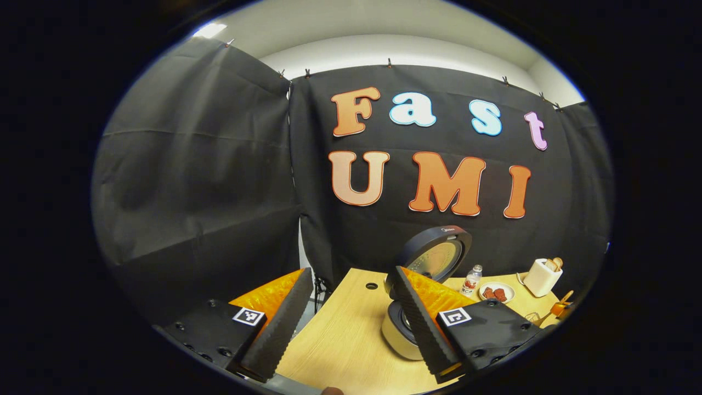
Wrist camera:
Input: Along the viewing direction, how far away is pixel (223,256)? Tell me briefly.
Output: About 0.494 m from the camera.
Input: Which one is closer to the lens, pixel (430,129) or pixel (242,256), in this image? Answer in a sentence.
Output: It's pixel (242,256).
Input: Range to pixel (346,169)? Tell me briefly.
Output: Around 0.911 m.
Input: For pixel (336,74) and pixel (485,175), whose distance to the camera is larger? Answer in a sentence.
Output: Pixel (336,74) is more distant.
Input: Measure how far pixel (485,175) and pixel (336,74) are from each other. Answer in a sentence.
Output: The distance is about 1.073 m.
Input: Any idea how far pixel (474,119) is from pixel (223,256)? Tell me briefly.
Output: Approximately 1.312 m.
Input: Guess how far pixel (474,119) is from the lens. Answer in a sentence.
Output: It's 0.638 m away.
